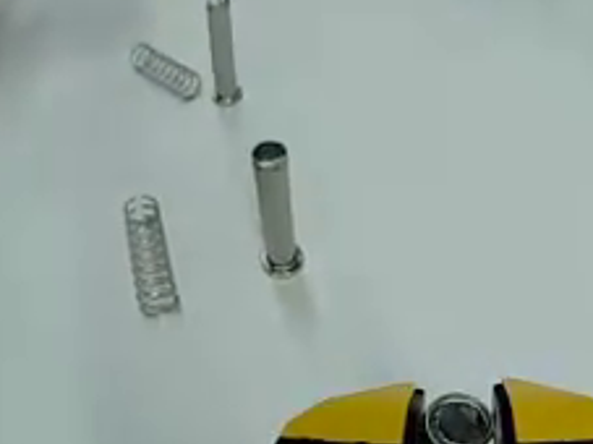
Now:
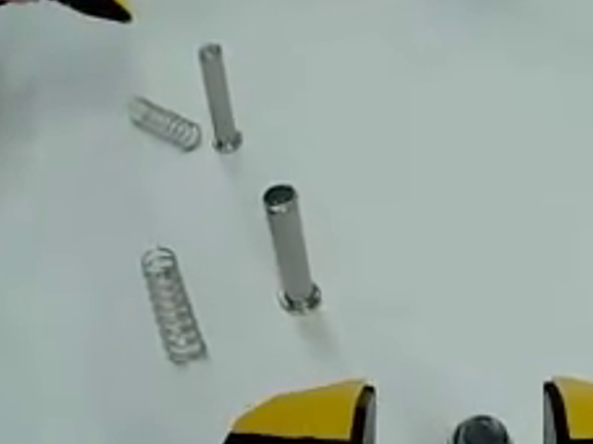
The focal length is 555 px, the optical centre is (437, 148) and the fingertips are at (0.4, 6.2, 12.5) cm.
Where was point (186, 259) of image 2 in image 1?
[170, 210]
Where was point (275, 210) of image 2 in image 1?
[263, 166]
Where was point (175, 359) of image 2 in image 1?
[147, 310]
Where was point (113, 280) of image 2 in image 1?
[95, 227]
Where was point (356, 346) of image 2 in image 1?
[336, 315]
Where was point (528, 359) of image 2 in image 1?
[506, 345]
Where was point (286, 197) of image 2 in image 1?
[275, 154]
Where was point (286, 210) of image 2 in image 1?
[274, 167]
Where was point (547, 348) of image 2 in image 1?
[529, 337]
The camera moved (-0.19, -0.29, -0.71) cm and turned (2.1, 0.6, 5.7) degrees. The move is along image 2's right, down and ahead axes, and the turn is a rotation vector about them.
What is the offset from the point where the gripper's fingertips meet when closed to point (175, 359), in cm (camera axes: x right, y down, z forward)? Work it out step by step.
Same point in image 1: (147, 310)
Lens distortion: too large to triangulate
Depth ≈ 18.4 cm
Right of the camera ≈ -10.0 cm
Down from the camera ≈ 8.1 cm
Offset = (right, down, depth) − fingertips = (-10.0, 8.1, 18.4) − (0.4, 6.2, 12.5) = (-10.4, 1.9, 5.9) cm
Between the fingers? no
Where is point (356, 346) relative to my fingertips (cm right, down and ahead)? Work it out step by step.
Same point in image 1: (336, 315)
Lens distortion: too large to triangulate
Depth ≈ 19.8 cm
Right of the camera ≈ -3.1 cm
Down from the camera ≈ 7.4 cm
Offset = (right, down, depth) − fingertips = (-3.1, 7.4, 19.8) − (0.4, 6.2, 12.5) = (-3.5, 1.2, 7.3) cm
Between the fingers? no
